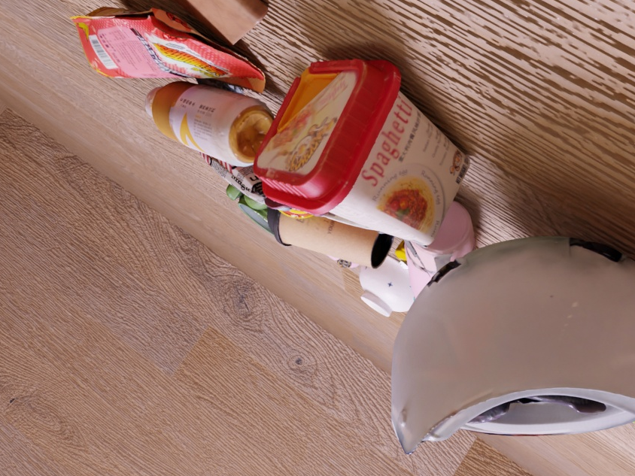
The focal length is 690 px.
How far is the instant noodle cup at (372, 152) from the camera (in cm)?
51.5
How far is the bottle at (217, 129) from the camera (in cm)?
71.5
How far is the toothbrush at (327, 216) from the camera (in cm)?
64.3
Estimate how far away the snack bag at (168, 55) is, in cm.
66.9
